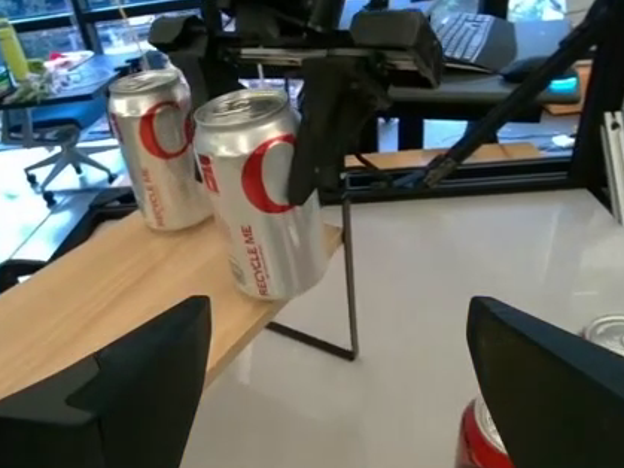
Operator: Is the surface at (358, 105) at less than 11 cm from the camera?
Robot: No.
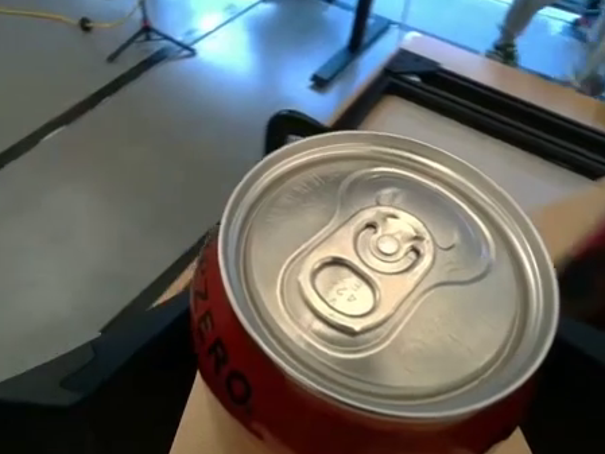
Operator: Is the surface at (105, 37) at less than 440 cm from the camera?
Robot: Yes.
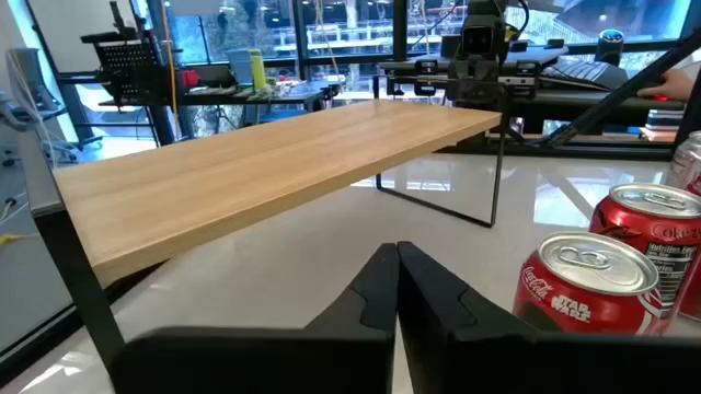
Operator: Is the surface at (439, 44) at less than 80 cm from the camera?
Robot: No.
